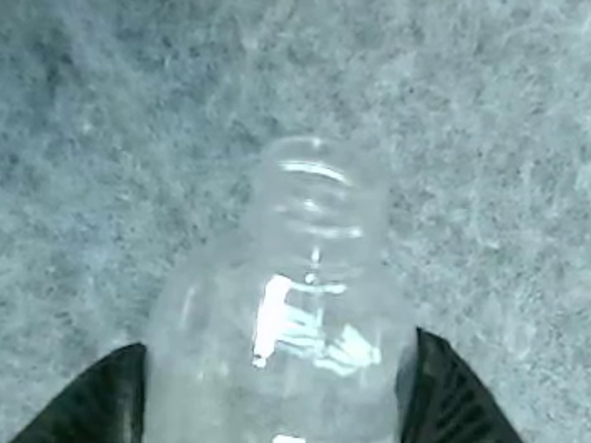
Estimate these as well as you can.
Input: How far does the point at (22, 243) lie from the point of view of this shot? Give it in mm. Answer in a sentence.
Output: The point at (22, 243) is at a depth of 158 mm.
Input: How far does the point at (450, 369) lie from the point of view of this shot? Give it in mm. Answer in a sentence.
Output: The point at (450, 369) is at a depth of 117 mm.
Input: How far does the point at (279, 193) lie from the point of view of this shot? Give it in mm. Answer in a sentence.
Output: The point at (279, 193) is at a depth of 163 mm.
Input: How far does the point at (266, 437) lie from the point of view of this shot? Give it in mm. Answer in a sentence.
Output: The point at (266, 437) is at a depth of 148 mm.
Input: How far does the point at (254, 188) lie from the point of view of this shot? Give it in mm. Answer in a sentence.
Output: The point at (254, 188) is at a depth of 165 mm.
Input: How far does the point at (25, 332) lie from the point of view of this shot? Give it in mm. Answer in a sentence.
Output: The point at (25, 332) is at a depth of 160 mm.
